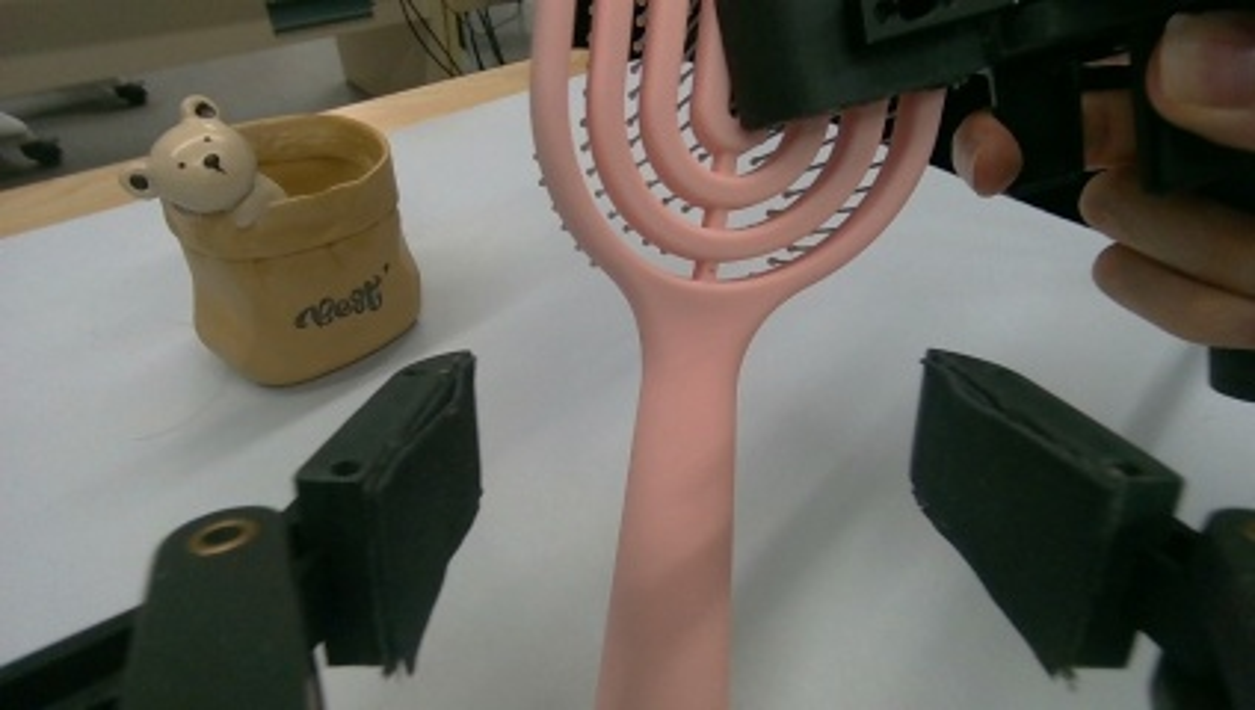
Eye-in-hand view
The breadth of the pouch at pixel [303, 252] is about 7.7 centimeters.
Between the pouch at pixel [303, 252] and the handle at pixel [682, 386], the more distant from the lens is the pouch.
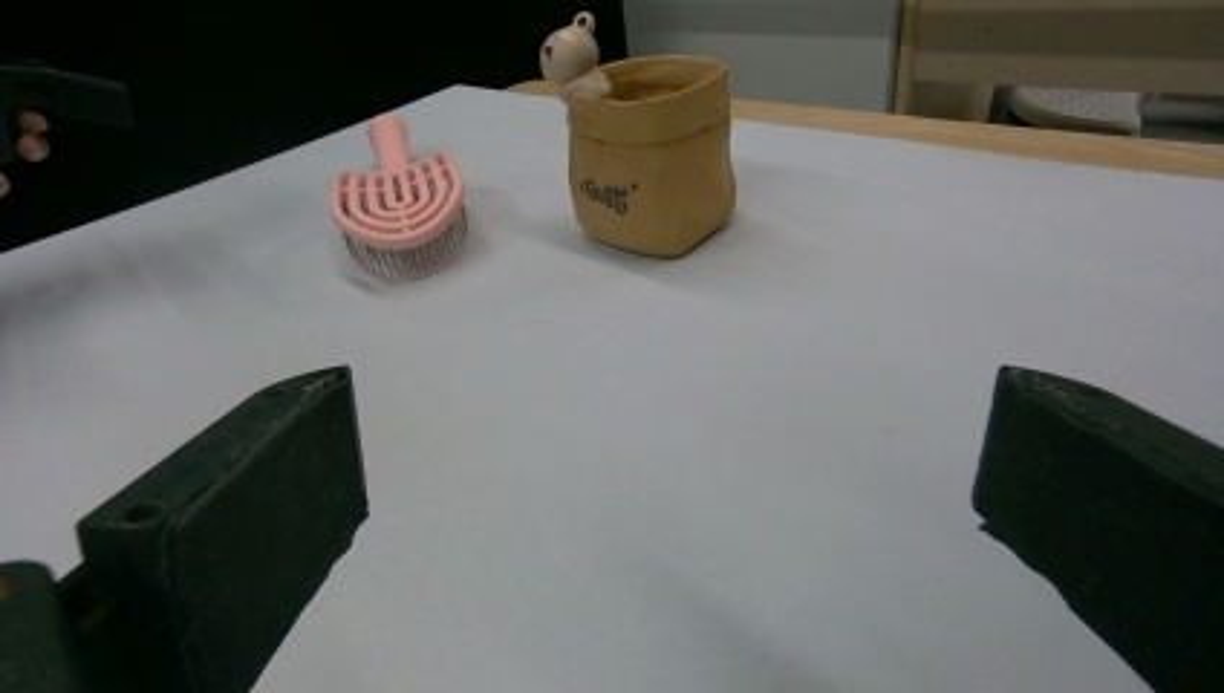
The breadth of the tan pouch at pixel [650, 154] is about 7.6 centimeters.
